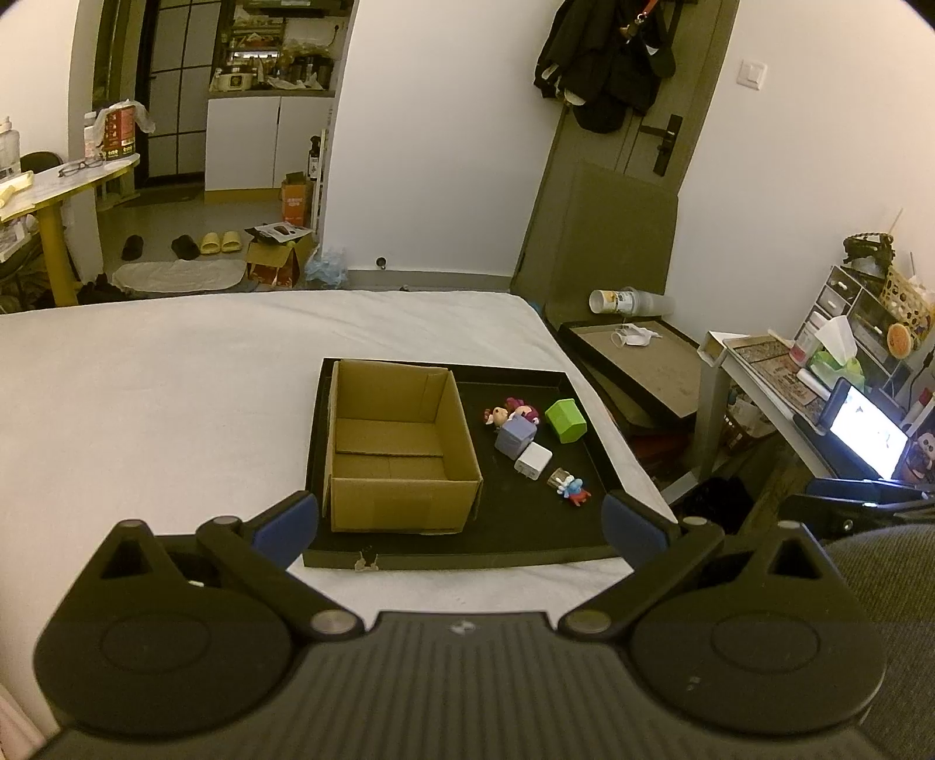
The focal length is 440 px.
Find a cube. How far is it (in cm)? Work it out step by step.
Pixel: (563, 415)
Edges: (555, 401), (577, 440)
Size in the image = sqrt((577 - 555)**2 + (440 - 401)**2) = 45 px
Actual size ~ 7.0 cm
Depth = focal length * actual size / size in the image = 440 * 7.0 / 45 = 68.4 cm
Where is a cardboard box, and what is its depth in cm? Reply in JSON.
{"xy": [401, 460], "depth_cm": 57.2}
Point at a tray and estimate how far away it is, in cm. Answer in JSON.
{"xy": [524, 524], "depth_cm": 54.2}
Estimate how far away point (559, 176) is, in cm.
169.4
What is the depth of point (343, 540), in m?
0.458
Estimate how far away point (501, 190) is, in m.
1.814
